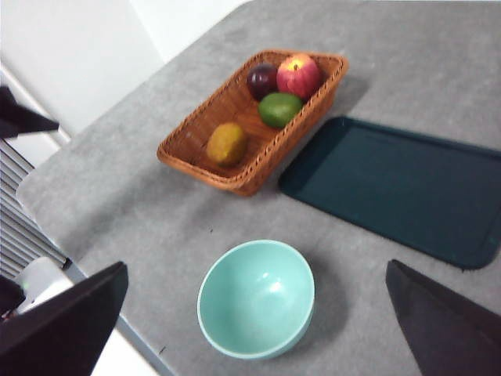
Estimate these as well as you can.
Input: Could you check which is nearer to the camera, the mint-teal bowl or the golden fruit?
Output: The mint-teal bowl.
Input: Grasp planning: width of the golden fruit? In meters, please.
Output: 0.056 metres.
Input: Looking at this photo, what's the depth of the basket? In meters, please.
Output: 0.449 metres.
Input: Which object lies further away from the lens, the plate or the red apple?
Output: The red apple.
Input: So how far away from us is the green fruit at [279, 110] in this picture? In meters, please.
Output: 0.524 metres.
